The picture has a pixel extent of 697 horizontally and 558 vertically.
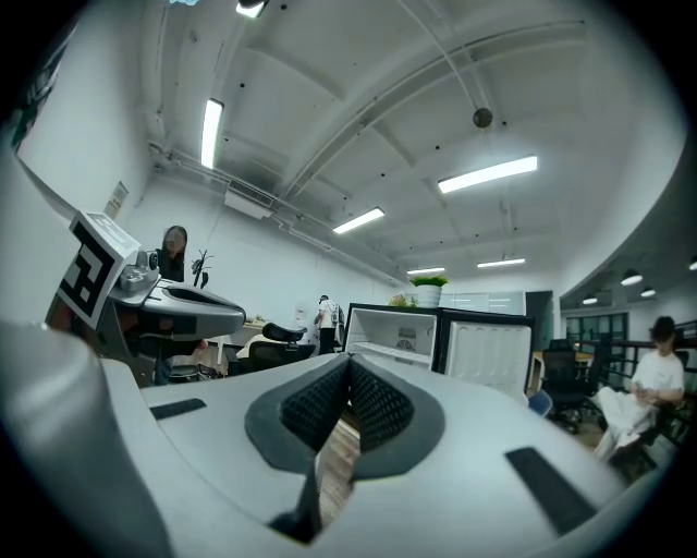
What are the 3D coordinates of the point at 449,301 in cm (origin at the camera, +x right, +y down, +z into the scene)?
(309.1, 85.7, 458.0)

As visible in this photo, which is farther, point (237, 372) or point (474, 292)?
point (474, 292)

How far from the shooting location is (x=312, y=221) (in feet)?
12.464

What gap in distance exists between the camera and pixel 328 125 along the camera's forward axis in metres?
1.728

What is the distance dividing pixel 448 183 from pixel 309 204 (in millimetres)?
3026

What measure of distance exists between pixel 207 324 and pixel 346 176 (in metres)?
3.310

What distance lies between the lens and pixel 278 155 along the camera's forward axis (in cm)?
227.6

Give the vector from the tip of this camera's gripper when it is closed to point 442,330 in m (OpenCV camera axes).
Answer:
(0.276, 0.112, 0.315)

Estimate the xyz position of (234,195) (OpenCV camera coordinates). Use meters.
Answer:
(-2.137, -1.456, 2.527)

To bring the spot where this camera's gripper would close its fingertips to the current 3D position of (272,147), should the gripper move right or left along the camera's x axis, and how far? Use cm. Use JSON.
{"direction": "left", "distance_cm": 122.7}

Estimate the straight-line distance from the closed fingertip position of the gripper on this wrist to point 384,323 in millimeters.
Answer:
768

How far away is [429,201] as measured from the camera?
3.070 meters

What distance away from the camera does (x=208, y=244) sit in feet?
8.953

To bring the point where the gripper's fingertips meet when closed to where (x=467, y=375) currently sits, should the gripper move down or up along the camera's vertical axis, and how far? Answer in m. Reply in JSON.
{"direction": "down", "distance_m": 0.247}

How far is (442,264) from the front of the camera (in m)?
5.105

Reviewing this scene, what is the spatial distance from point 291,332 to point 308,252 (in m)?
3.312

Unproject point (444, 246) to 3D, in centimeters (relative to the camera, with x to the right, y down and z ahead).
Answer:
(293.2, -82.2, 458.4)

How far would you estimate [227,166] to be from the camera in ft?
8.086

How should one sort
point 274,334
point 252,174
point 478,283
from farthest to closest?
point 478,283 → point 252,174 → point 274,334

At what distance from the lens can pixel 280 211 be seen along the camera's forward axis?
10.705ft

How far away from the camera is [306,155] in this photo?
2258 millimetres

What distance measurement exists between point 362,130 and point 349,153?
663mm

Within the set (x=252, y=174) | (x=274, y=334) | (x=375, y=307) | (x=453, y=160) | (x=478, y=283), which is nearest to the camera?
(x=375, y=307)

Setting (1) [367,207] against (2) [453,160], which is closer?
(2) [453,160]

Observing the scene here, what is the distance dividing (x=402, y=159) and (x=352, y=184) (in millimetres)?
1137

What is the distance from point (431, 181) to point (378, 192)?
107.4 cm

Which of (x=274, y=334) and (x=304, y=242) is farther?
(x=304, y=242)
